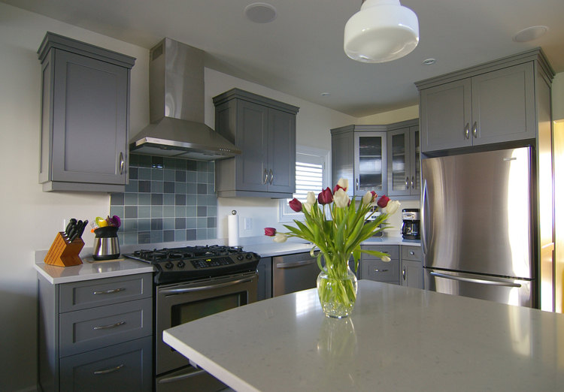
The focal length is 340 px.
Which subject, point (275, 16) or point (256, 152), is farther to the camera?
point (256, 152)

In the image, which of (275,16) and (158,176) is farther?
(158,176)

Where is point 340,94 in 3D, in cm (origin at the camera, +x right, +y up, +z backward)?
(68, 118, -399)

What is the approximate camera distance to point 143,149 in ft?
8.70

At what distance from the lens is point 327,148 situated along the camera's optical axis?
178 inches

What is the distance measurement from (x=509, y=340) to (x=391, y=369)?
17.7 inches

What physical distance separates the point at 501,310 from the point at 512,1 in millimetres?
2000

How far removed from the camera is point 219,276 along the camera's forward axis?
2.46 meters

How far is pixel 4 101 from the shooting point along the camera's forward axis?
7.34 feet

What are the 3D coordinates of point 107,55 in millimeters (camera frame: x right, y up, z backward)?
(-1190, 954, -2326)

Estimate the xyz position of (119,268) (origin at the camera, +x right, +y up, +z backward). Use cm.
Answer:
(-99, -44, -209)

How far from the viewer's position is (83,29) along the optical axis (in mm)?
2533

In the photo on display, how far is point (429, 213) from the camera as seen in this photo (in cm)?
318

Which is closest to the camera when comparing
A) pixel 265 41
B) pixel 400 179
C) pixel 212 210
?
pixel 265 41

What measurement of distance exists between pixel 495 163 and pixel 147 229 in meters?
2.91

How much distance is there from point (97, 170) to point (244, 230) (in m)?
1.54

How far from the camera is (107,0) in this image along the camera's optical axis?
2174 mm

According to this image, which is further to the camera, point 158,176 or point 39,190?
point 158,176

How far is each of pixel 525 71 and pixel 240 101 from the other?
2420 millimetres

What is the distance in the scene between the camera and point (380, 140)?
429 centimetres

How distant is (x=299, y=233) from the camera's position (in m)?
1.22

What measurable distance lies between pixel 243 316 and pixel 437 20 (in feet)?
7.83

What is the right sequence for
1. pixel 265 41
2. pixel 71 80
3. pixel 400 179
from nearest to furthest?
pixel 71 80 < pixel 265 41 < pixel 400 179
